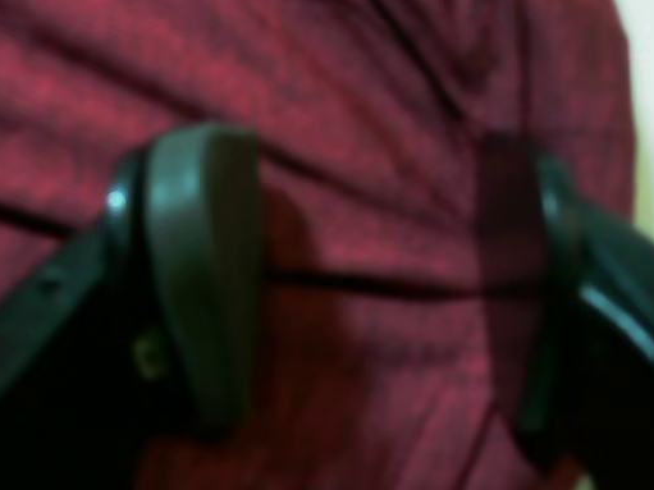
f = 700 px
**Distance from the surface at x=181, y=259 to the surface at x=219, y=58, in cm?**
5.1

**Tell me the distance between the camera and the surface at x=348, y=88. I need it in cm.**
12.3

**what depth is the surface at x=10, y=5 at
I need it in cm.**
12.7

**How far away from the viewer does the surface at x=291, y=1 sit, in cm?**
12.7

**Camera distance of the surface at x=219, y=58, in cm?**
12.3

**At what distance from the camera does the surface at x=170, y=229 appear, in cm?**
8.5

**Could you figure out which of the surface at x=181, y=259 and the surface at x=17, y=21 is farther away?**
surface at x=17, y=21

